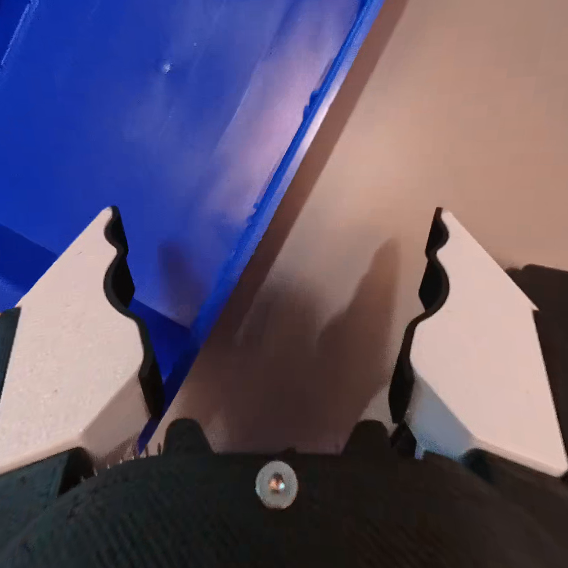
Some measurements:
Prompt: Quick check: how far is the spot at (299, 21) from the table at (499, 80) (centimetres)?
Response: Estimated: 12 centimetres.

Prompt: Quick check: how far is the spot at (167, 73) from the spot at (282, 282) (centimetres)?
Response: Estimated: 14 centimetres.

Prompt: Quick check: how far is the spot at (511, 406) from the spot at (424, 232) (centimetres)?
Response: Estimated: 15 centimetres.

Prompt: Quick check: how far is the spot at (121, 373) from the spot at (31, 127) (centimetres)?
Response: Estimated: 22 centimetres.

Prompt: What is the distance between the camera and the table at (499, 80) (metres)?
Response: It's about 0.19 metres away.

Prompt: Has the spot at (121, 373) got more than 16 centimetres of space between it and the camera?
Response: no

